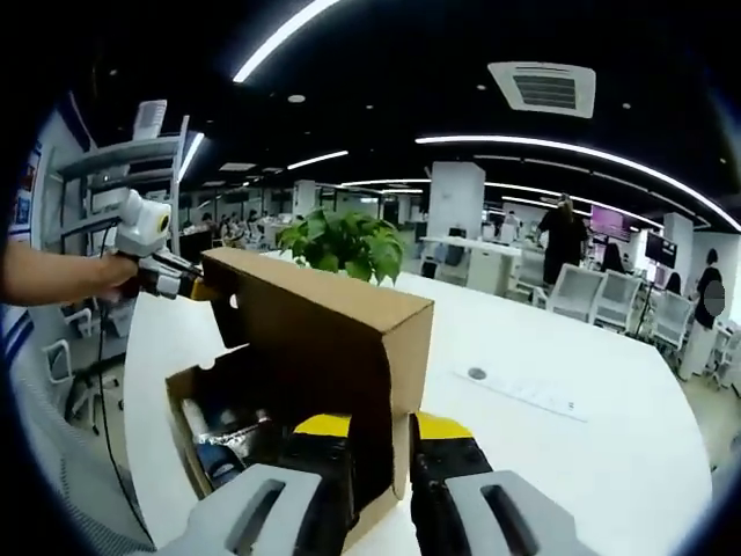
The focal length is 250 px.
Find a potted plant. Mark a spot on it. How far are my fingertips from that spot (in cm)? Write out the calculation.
Where the fingertips would meet: at (401, 397), depth ≈ 12.8 cm
Potted plant: at (359, 243), depth ≈ 63.0 cm
Ahead = object depth − fingertip depth = 63.0 − 12.8 = 50.2 cm
Right of the fingertips ≈ -6.9 cm
Down from the fingertips ≈ -19.6 cm
Distance = √(ahead² + right² + down²) = √(50.2² + (-6.9)² + (-19.6)²) = 54.3 cm
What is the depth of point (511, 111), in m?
2.188
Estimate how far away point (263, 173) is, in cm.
510.1
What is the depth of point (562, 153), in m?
3.079
